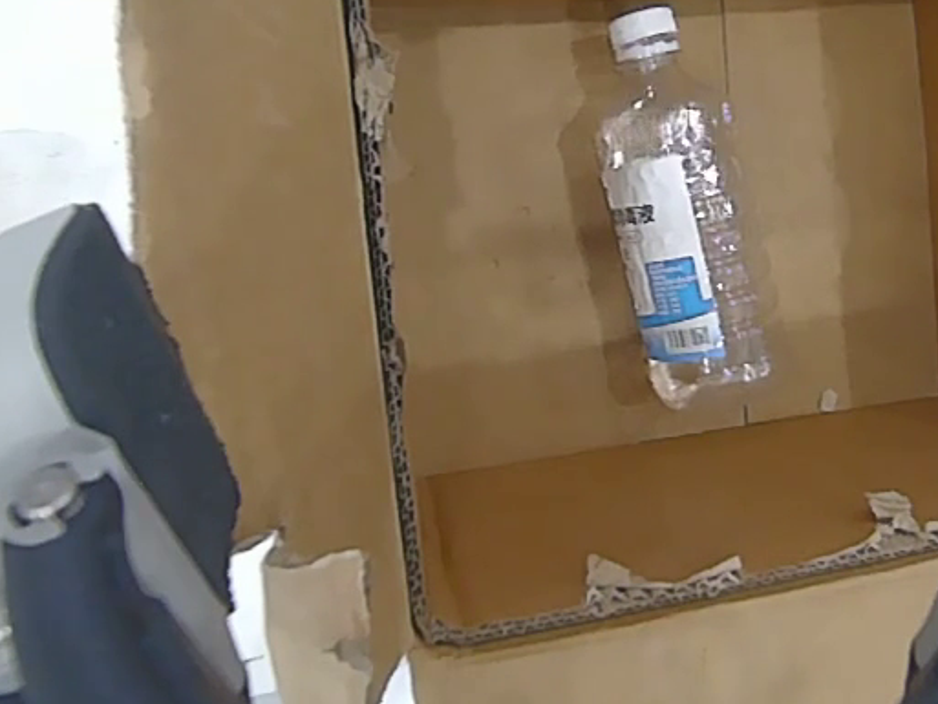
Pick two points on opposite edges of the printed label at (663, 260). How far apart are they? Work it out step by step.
True size ≈ 9.1 cm
Opposite edges: (639, 159), (688, 360)
Size in pixels = sqrt((688 - 639)^2 + (360 - 159)^2) = 207 px
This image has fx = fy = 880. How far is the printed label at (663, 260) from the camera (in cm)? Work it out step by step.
Distance = focal length * true size / size in pixels = 880 * 9.1 / 207 = 38.7 cm
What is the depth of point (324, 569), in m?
0.163
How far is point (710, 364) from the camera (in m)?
0.408
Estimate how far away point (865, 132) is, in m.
0.458
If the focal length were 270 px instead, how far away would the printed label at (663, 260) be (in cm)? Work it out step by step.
Distance = focal length * true size / size in pixels = 270 * 9.1 / 207 = 11.9 cm
